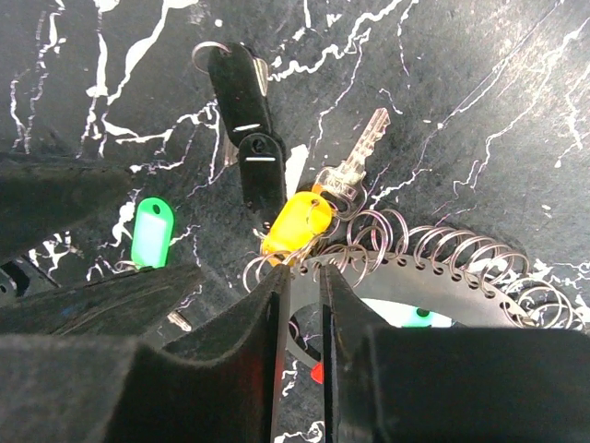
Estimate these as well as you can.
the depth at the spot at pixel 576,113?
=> Approx. 5.5in.
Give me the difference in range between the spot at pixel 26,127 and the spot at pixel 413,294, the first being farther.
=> Approx. 2.3in.
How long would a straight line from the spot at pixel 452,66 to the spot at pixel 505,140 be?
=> Approx. 1.4in.
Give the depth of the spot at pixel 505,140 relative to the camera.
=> Approx. 6.0in.
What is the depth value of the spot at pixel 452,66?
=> Approx. 5.9in.
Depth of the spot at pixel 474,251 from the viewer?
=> Approx. 6.7in.
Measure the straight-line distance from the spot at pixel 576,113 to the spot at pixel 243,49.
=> Approx. 5.3in.
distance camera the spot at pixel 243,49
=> Approx. 6.8in.
